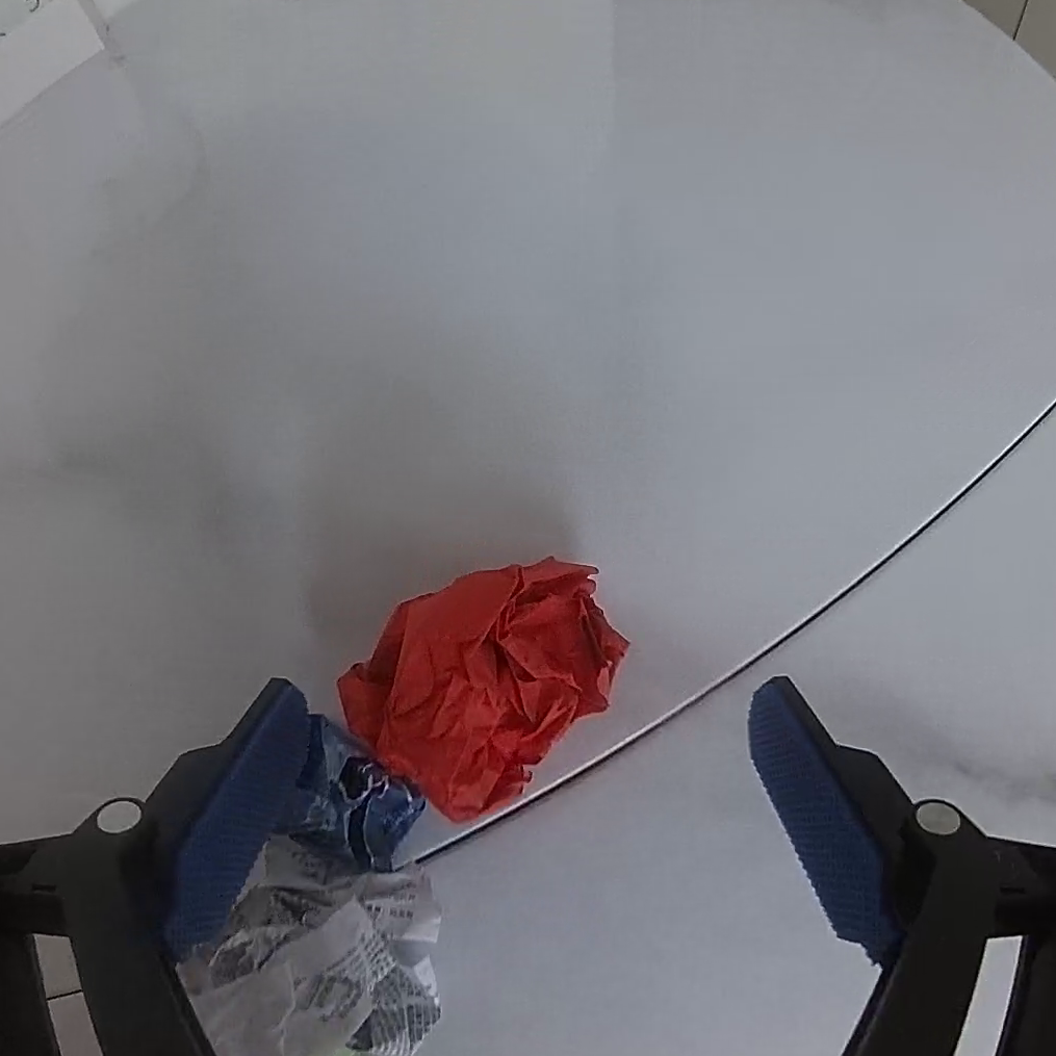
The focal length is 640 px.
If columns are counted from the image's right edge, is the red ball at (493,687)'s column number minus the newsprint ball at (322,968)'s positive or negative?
negative

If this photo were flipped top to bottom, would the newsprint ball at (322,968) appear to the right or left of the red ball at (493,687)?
left

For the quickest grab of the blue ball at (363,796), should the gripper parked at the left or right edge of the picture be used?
left

